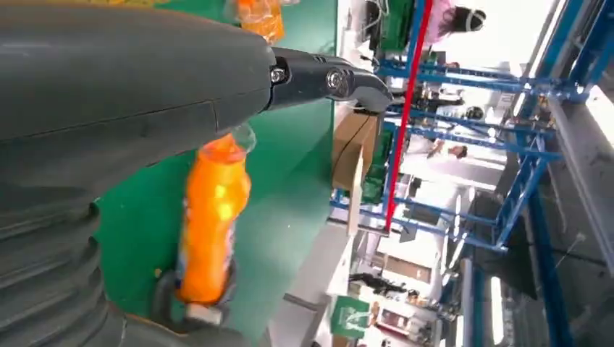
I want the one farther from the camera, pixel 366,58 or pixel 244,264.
Pixel 366,58
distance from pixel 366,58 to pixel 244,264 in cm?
~76.1 centimeters
